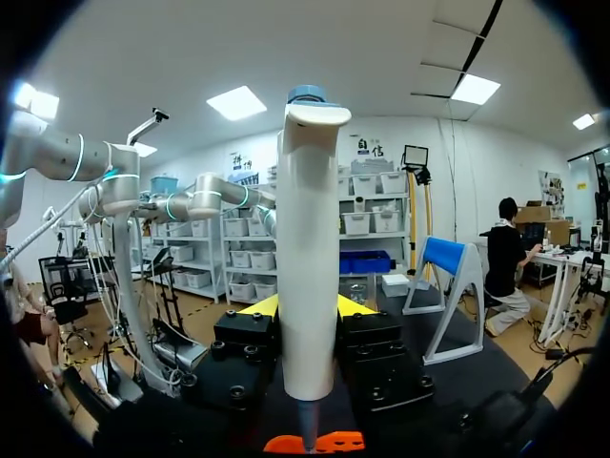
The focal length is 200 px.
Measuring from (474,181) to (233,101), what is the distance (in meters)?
3.508

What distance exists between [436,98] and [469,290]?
2688 mm

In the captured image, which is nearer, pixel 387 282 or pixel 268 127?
pixel 387 282

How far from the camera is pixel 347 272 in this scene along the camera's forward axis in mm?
2081

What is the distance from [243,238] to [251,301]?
2.807 ft

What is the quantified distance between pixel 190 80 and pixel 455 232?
12.474 feet

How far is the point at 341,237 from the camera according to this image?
2180 millimetres

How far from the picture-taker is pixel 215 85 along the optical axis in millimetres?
1721

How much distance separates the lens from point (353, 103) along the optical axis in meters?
2.295

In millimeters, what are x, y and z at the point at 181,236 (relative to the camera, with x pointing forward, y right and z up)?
(2797, -2070, -219)

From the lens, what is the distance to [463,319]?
0.441 m

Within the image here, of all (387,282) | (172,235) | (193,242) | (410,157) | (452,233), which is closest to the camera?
(387,282)

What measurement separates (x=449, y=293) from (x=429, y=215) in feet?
4.272

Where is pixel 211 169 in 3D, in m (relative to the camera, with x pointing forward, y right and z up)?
(3.249, -1.770, 0.965)

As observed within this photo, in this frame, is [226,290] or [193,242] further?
[193,242]

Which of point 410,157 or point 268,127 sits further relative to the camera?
point 268,127

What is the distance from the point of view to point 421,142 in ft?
7.921

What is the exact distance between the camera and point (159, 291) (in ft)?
8.976

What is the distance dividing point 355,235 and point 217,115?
247.3 centimetres

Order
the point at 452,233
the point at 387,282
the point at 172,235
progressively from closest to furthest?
1. the point at 387,282
2. the point at 452,233
3. the point at 172,235

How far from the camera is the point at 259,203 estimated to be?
3.417ft

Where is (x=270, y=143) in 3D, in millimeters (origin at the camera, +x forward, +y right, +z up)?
(2970, -612, 1249)

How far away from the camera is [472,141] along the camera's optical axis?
2.189 m
